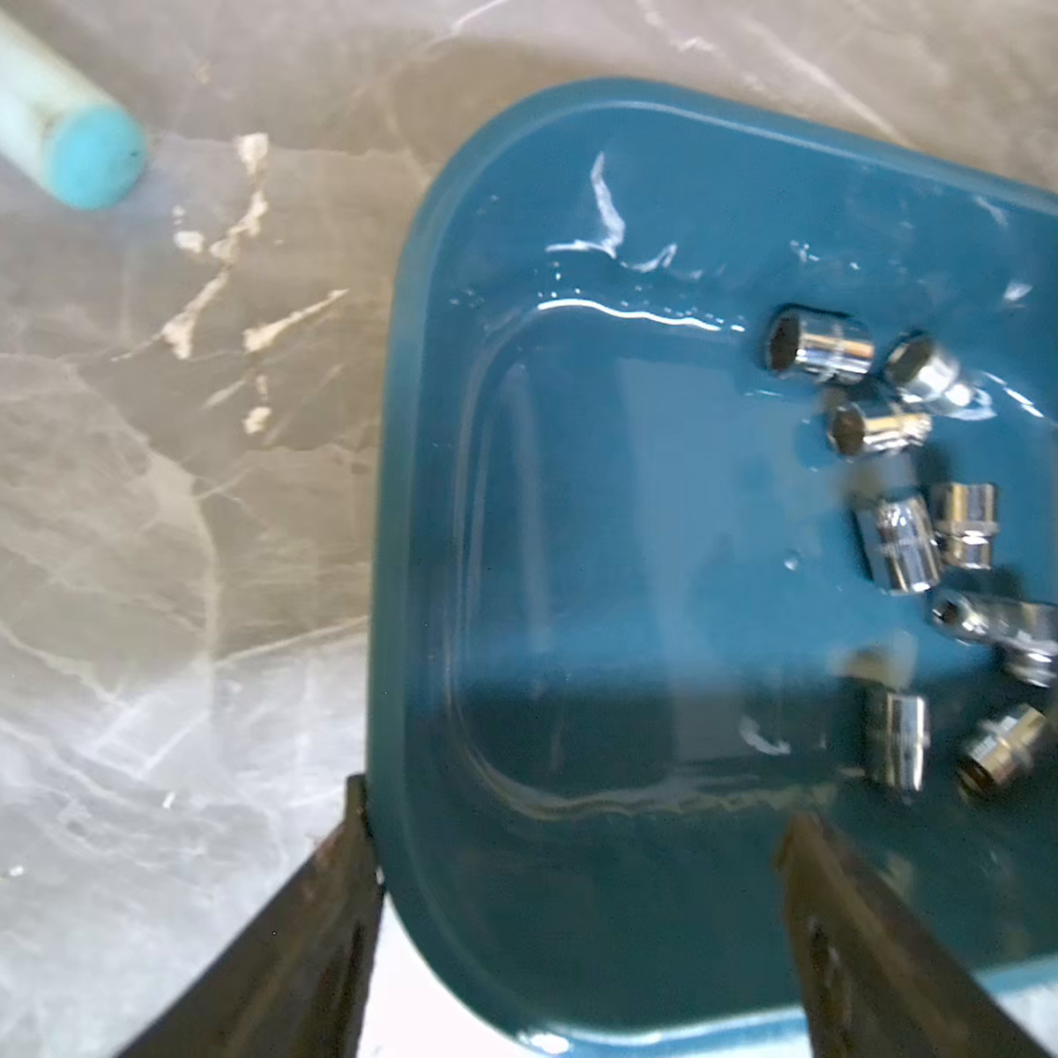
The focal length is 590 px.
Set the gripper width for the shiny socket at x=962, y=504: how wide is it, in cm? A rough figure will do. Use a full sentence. Edge to edge, the shiny socket at x=962, y=504 spans 2 centimetres.
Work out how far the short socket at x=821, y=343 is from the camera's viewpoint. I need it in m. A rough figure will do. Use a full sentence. The distance from the camera to the short socket at x=821, y=343 is 0.18 metres.
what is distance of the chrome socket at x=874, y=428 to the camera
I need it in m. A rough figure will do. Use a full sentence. The chrome socket at x=874, y=428 sits 0.19 metres from the camera.
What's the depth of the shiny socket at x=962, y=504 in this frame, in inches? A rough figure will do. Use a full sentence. The shiny socket at x=962, y=504 lies at roughly 8 inches from the camera.
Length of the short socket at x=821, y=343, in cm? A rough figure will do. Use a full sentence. The physical length of the short socket at x=821, y=343 comes to roughly 3 centimetres.
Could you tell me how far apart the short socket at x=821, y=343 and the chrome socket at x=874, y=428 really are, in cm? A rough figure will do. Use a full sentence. Measured point to point, the short socket at x=821, y=343 and the chrome socket at x=874, y=428 are 3 centimetres apart.
